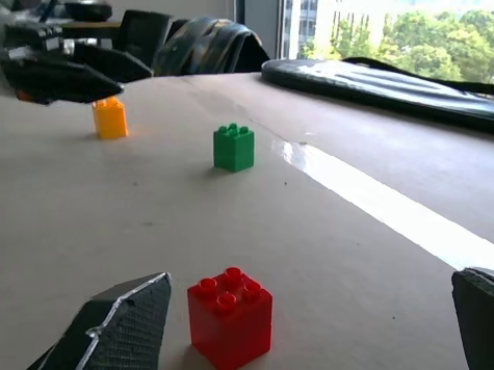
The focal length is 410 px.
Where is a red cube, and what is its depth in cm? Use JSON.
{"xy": [230, 317], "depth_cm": 18.4}
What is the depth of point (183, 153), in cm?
45.7
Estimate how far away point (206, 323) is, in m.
0.191
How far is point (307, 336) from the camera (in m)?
0.222
